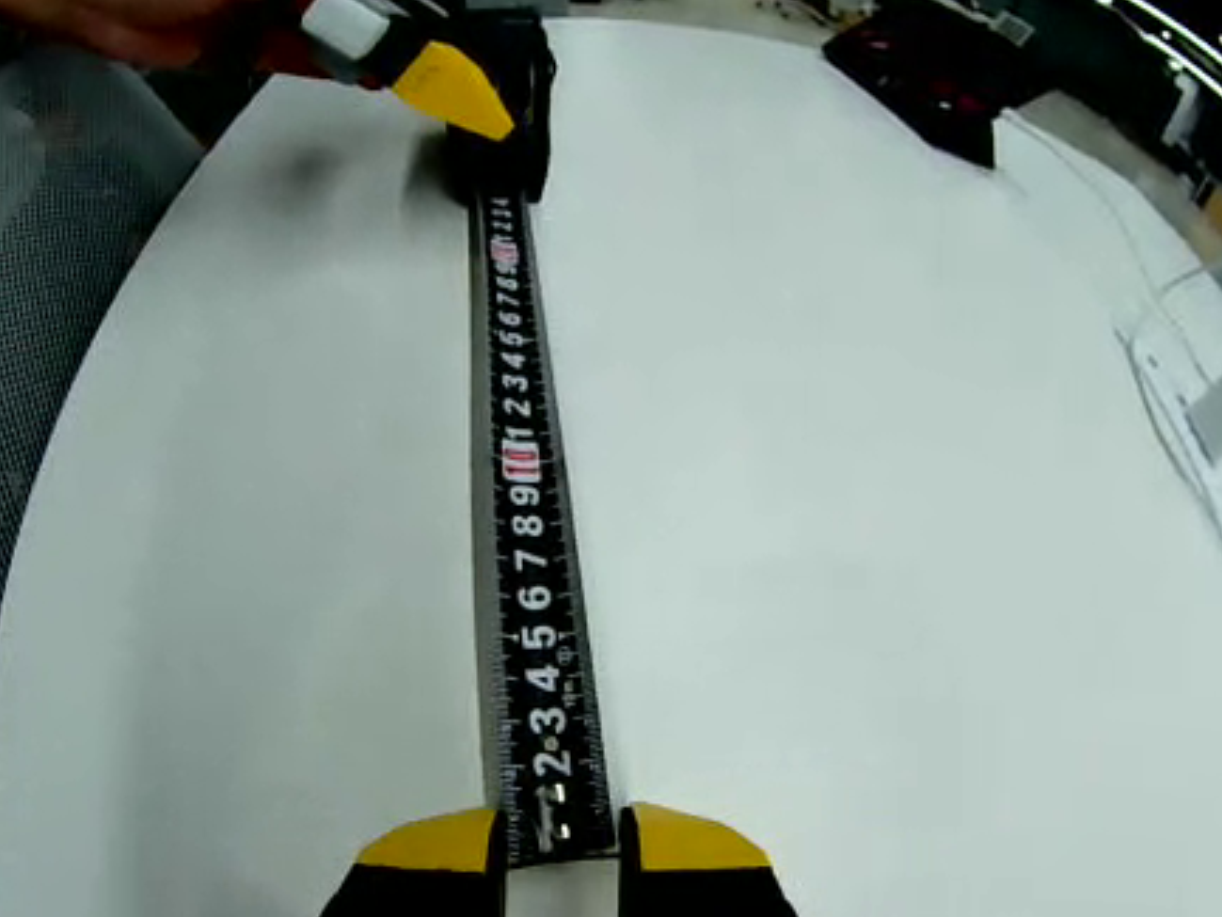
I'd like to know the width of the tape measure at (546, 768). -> It's about 2.4 centimeters across.
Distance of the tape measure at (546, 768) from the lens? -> Roughly 11.8 centimeters from the viewpoint.
